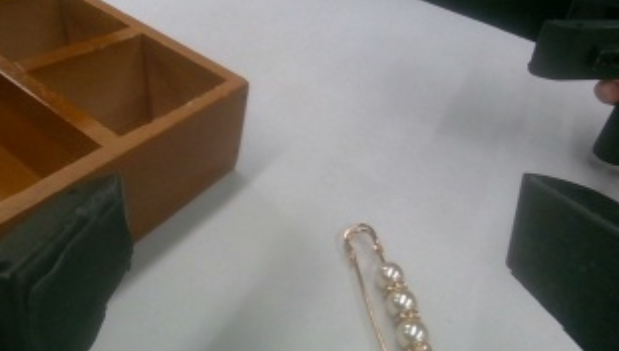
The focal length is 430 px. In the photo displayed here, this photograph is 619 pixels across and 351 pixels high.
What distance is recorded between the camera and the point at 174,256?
171 mm

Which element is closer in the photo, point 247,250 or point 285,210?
point 247,250

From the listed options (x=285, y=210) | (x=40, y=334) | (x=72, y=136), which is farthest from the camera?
(x=285, y=210)

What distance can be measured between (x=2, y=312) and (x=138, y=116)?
176mm

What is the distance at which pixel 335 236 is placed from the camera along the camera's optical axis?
0.199 m

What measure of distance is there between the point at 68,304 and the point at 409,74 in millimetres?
303

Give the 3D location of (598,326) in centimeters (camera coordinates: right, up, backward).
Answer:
(4.8, -2.5, -7.6)

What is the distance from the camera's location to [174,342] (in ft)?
0.483

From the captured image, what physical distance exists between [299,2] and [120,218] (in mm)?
348

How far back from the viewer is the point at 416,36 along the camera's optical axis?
384 mm

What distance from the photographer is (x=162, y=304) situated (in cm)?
15.6

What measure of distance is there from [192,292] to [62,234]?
103 millimetres

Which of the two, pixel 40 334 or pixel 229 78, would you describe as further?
pixel 229 78

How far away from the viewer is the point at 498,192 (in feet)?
0.820

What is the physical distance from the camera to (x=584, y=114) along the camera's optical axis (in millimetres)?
340

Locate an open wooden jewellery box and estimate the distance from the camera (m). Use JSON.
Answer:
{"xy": [182, 136], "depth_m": 0.160}

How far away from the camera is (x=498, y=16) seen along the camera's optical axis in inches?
18.42

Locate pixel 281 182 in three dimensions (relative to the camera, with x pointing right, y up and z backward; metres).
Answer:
(-0.014, -0.003, -0.217)
